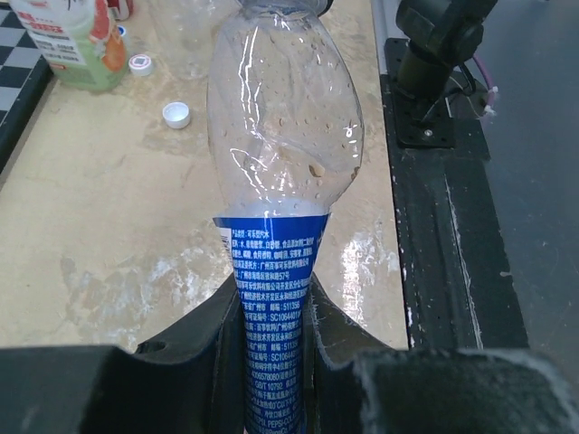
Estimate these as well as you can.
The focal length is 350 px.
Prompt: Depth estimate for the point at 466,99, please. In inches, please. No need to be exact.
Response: Maybe 19in.

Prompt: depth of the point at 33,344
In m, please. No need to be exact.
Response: It's roughly 0.31m from the lens.

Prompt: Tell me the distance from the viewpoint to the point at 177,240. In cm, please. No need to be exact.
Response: I'd estimate 36cm.

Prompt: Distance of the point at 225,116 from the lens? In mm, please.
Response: Maybe 107mm.

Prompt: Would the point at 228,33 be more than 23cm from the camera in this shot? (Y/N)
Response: N

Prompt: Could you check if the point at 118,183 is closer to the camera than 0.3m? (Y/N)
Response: N

